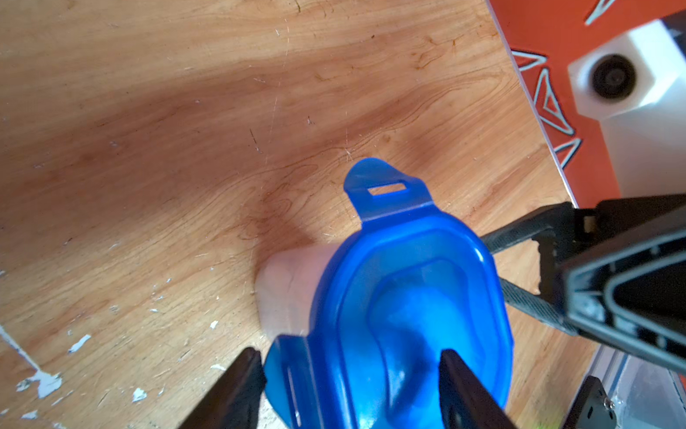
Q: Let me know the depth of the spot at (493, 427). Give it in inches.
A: 2.6 inches
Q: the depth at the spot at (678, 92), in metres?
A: 0.127 metres
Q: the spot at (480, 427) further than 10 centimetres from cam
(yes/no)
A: no
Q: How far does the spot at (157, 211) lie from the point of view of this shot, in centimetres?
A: 19.4 centimetres
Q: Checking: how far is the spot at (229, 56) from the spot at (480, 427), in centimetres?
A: 25.4 centimetres
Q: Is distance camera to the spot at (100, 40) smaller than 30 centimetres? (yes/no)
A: yes
